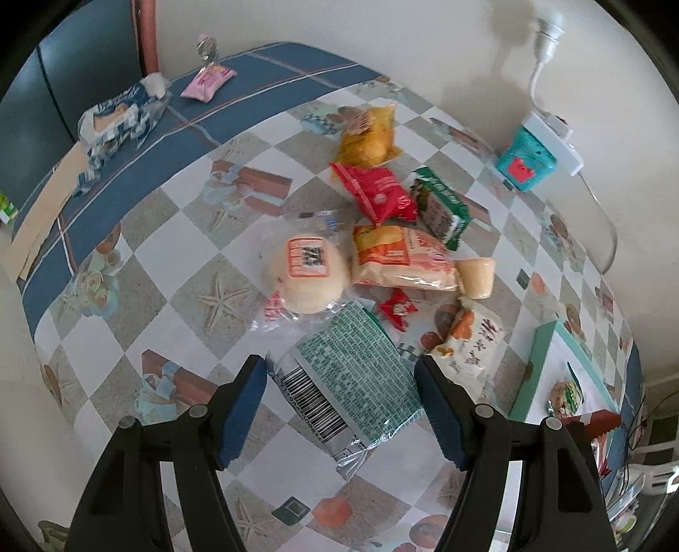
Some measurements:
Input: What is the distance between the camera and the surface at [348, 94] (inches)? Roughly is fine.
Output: 13 inches.
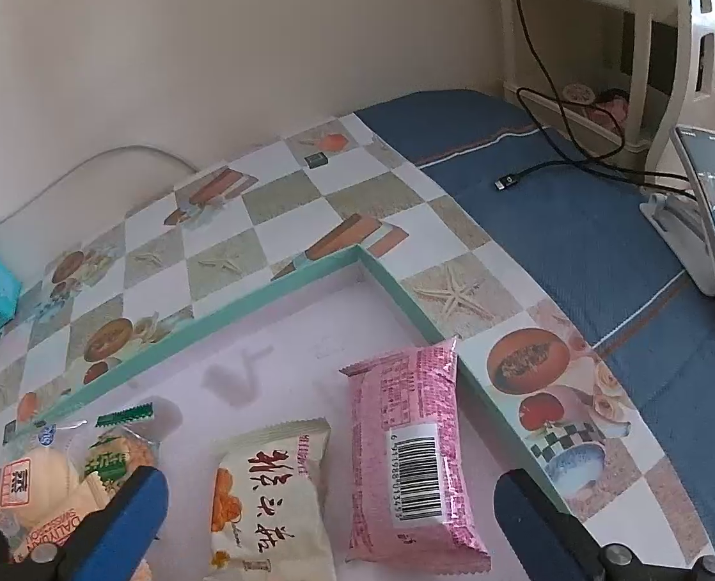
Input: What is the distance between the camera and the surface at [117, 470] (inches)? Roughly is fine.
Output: 7 inches.
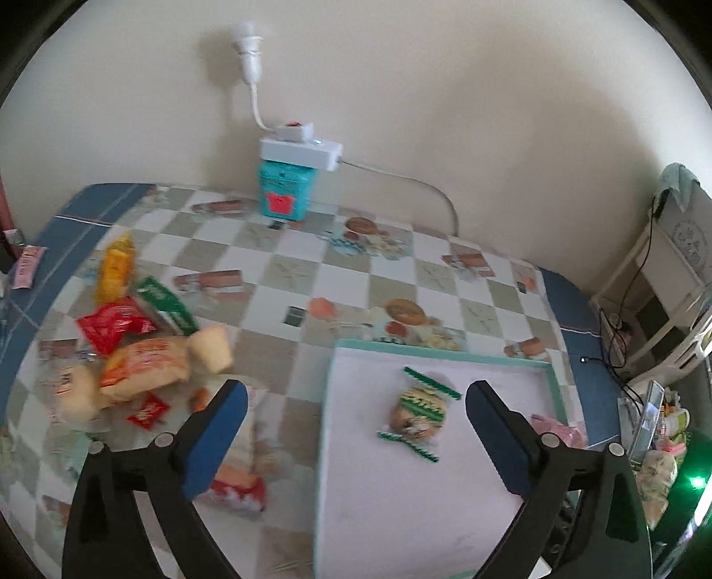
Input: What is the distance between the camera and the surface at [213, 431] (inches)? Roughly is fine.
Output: 3 inches.
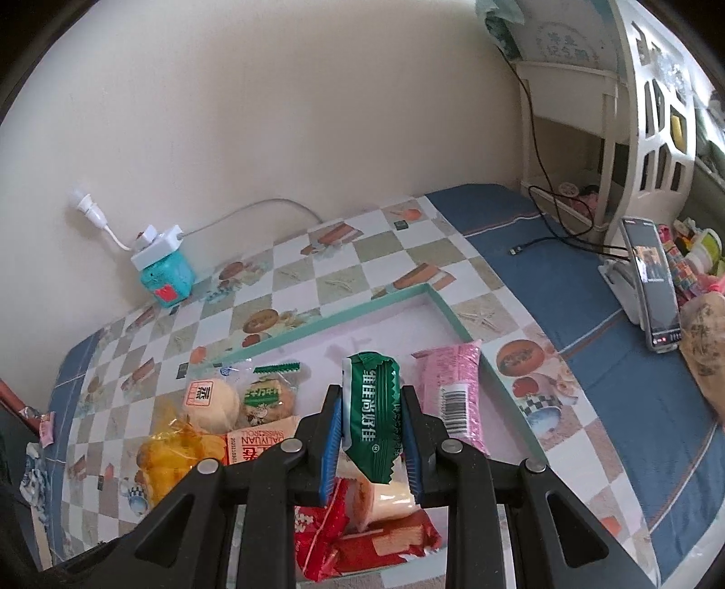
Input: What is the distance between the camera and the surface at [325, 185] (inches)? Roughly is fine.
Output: 18 inches.
